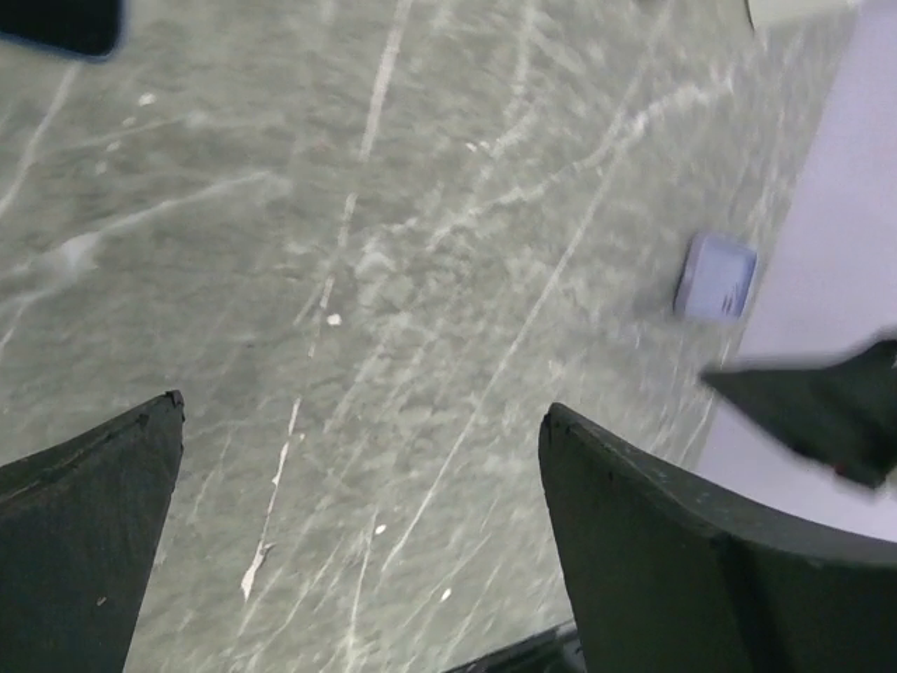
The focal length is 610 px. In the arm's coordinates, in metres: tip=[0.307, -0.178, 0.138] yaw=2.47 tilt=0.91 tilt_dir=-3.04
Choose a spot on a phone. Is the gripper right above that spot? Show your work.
Phone: at (58, 31)
Where the gripper would land: (154, 311)
Error right in the image ≈ -0.023 m
Error up in the image ≈ 0.097 m
Image right, in the arm's axes = (cos(yaw), sin(yaw)) = (cos(2.47), sin(2.47)) = (-0.783, 0.622)
Image up, in the arm's axes = (-sin(yaw), cos(yaw)) = (-0.622, -0.783)
Move = error right * image right + error up * image up = -0.023 * (-0.783, 0.622) + 0.097 * (-0.622, -0.783) = (-0.042, -0.090) m
New position = tip + move = (0.307, -0.178) + (-0.042, -0.090) = (0.265, -0.268) m
Distance to move = sqrt((-0.042)^2 + (-0.090)^2) = 0.099 m
Lined up (within 0.02 m)? 0.099 >= 0.02, so no
